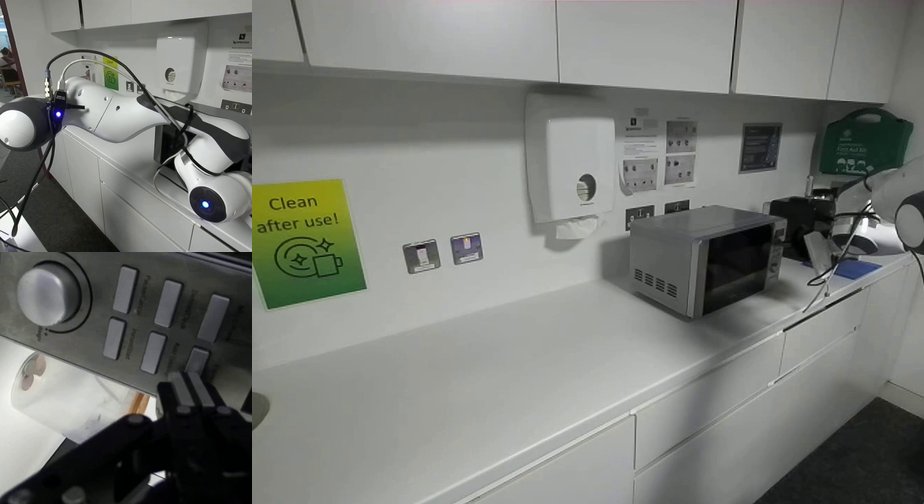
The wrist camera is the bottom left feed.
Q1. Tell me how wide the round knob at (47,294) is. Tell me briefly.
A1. In reality, the round knob at (47,294) is 34 mm wide.

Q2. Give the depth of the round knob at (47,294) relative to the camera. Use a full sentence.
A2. The picture puts the round knob at (47,294) at a depth of 184 mm.

